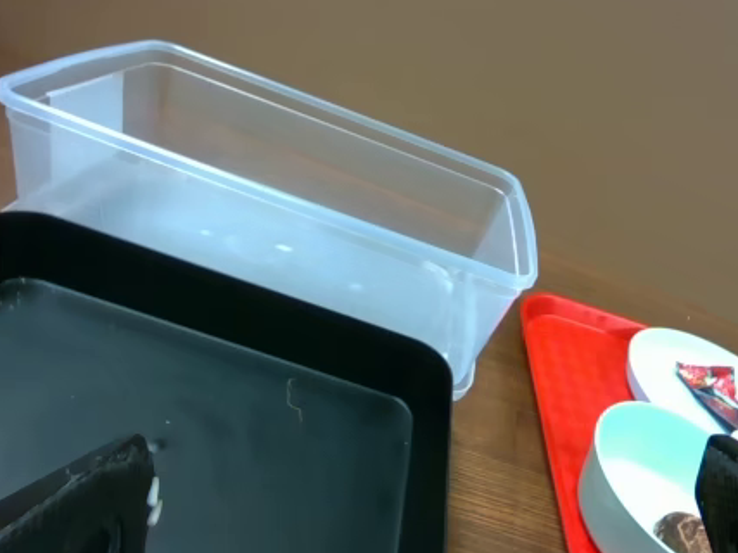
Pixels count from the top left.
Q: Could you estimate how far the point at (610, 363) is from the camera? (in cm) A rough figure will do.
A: 45 centimetres
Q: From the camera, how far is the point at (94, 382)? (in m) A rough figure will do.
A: 0.30 metres
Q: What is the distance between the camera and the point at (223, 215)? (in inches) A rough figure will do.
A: 13 inches
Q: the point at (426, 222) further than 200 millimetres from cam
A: Yes
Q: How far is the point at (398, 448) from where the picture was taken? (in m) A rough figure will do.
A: 0.32 metres
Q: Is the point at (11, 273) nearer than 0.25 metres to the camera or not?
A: No
